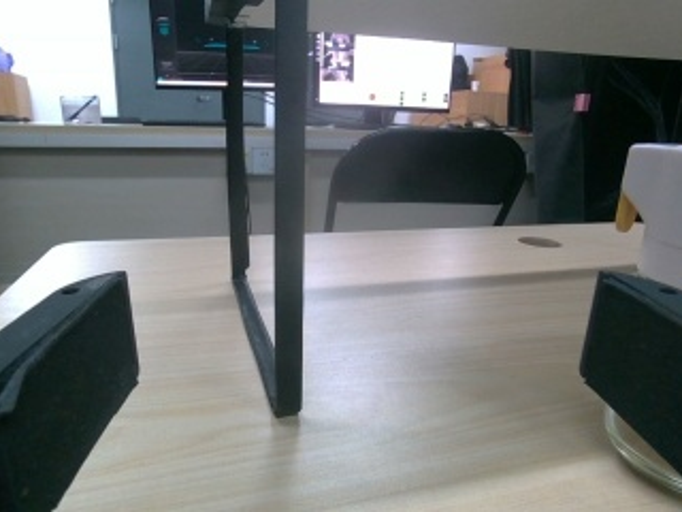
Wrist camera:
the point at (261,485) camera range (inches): 7
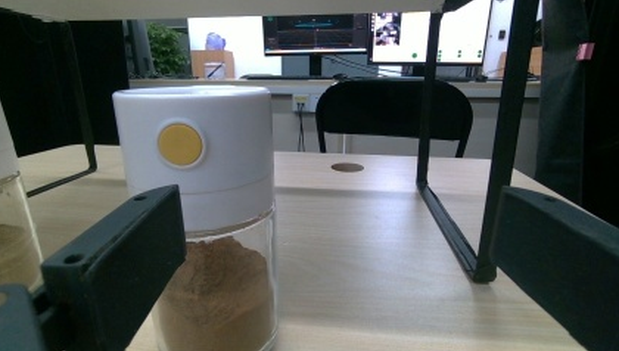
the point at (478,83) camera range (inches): 57
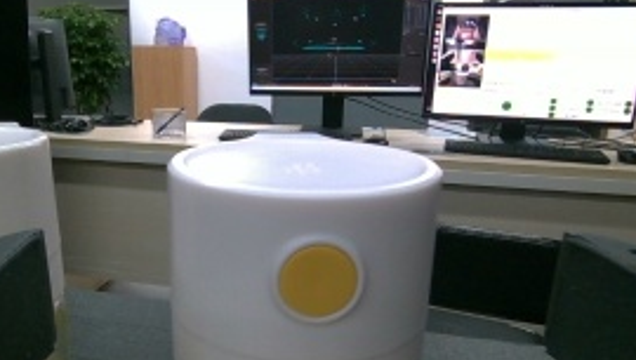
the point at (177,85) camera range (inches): 172
